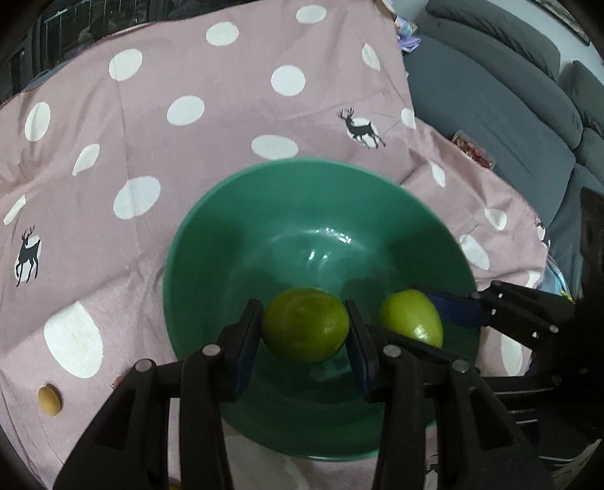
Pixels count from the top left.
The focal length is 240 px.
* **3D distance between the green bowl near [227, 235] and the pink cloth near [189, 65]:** 38.5 cm.
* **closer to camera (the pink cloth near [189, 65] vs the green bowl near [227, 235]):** The green bowl.
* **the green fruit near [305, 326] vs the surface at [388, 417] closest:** The surface at [388, 417].
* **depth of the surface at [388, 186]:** 19.0 cm.
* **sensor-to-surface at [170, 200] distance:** 23.3 cm.
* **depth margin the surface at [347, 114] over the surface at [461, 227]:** 8.4 cm.
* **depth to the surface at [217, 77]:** 33.3 cm.
